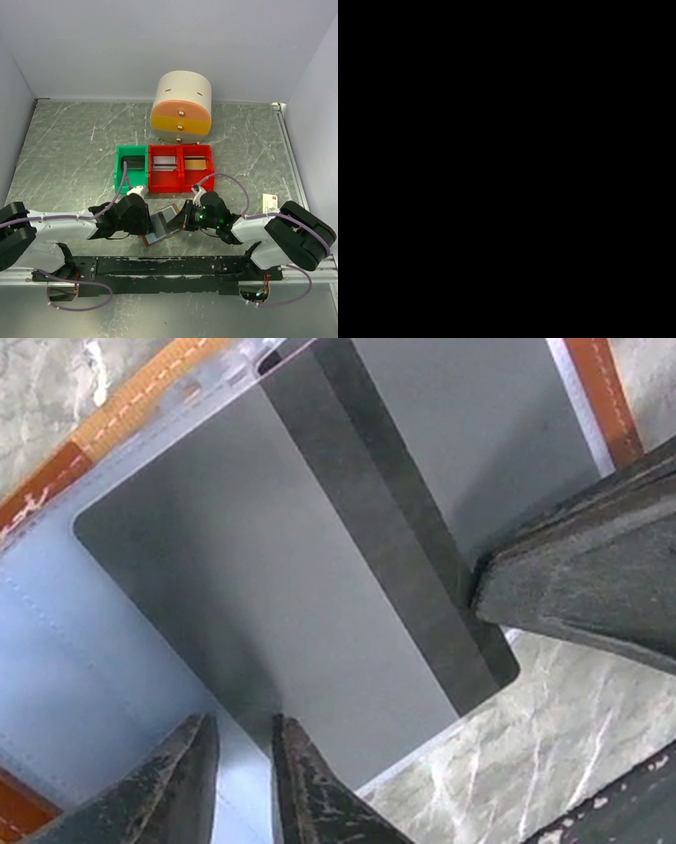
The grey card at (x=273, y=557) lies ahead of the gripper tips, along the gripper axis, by 22 mm.
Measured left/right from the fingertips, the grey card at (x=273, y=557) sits 1 mm to the left.
